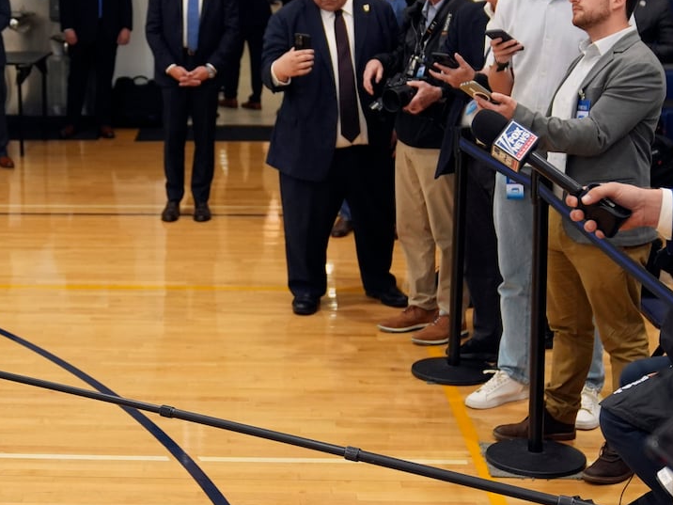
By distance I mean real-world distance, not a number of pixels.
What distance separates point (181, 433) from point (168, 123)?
12.9ft

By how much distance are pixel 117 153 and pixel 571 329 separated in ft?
22.6

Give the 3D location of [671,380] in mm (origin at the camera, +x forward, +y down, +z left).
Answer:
(3768, 370, -965)

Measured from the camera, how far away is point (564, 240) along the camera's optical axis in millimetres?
4551

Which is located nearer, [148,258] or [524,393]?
[524,393]

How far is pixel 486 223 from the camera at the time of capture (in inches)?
224

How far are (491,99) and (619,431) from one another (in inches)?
47.8

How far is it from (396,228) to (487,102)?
2410 mm

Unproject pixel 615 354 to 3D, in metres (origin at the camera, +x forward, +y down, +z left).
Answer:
(4.71, 0.37, -1.01)

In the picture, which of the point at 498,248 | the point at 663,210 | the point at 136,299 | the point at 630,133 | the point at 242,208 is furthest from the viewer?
the point at 242,208

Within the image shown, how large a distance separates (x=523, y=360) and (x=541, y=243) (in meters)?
1.12

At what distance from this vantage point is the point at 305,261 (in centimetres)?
657

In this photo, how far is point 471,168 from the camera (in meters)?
5.56

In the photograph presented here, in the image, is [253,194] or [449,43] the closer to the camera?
[449,43]

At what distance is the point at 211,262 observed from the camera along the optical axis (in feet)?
24.7

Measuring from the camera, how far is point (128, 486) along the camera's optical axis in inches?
175

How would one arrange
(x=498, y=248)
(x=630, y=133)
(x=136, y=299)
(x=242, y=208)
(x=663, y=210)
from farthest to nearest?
(x=242, y=208), (x=136, y=299), (x=498, y=248), (x=630, y=133), (x=663, y=210)

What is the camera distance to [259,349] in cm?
601

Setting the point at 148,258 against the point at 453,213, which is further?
the point at 148,258

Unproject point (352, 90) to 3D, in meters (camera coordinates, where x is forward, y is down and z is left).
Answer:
(6.29, -0.80, -0.08)

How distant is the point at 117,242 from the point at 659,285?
5267mm

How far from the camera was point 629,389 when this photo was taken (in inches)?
152

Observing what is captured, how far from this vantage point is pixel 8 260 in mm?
7396
